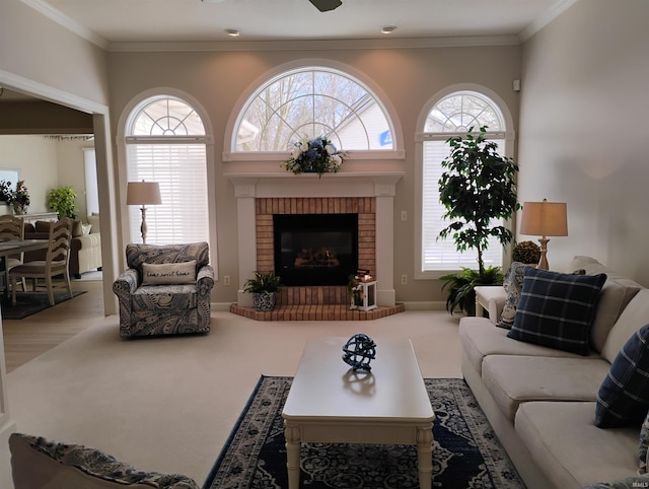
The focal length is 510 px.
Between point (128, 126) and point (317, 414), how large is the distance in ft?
15.4

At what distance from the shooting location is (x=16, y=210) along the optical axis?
10.1m

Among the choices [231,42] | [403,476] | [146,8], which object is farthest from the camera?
[231,42]

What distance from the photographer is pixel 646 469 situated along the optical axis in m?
1.66

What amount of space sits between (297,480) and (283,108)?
14.6ft

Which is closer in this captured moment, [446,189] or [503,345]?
[503,345]

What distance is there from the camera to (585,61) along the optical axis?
13.3 ft

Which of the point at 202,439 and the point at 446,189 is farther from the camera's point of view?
the point at 446,189

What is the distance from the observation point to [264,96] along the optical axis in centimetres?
585

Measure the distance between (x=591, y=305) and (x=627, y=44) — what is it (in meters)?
1.89

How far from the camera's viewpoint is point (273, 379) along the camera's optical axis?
12.6 feet

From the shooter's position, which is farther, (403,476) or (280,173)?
(280,173)

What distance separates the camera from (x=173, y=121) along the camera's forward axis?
5906mm

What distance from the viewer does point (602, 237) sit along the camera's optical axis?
3.79 m

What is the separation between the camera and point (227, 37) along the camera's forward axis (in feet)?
18.0

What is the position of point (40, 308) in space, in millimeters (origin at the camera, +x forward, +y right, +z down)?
(6246, -3502, 793)

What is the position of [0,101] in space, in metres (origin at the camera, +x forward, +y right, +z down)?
(6.31, -4.03, -1.77)

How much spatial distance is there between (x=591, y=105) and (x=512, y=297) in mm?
1725

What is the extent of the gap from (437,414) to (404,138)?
338cm

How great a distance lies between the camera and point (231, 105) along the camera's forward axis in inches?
226

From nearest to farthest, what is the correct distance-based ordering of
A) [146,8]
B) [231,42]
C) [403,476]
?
1. [403,476]
2. [146,8]
3. [231,42]

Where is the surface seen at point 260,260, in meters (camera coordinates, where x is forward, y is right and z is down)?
(5.94, -0.75, 0.18)

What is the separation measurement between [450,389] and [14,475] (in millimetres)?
3121
